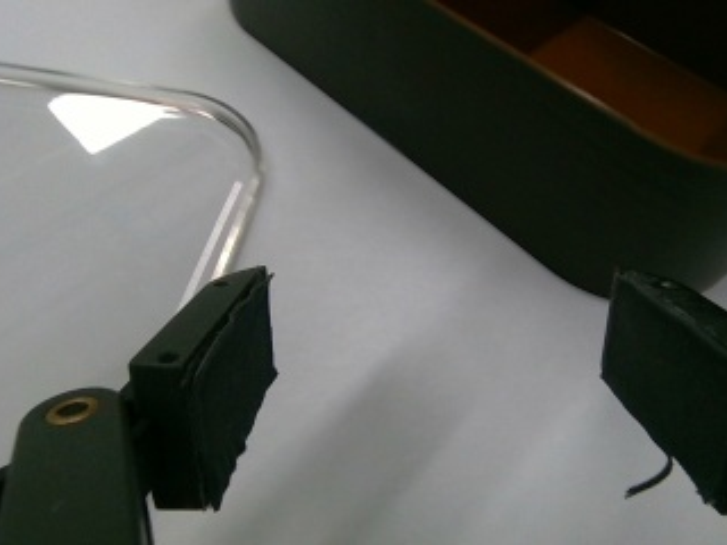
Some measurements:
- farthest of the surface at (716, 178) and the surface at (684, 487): surface at (684, 487)
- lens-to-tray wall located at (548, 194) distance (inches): 5
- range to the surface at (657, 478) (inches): 5
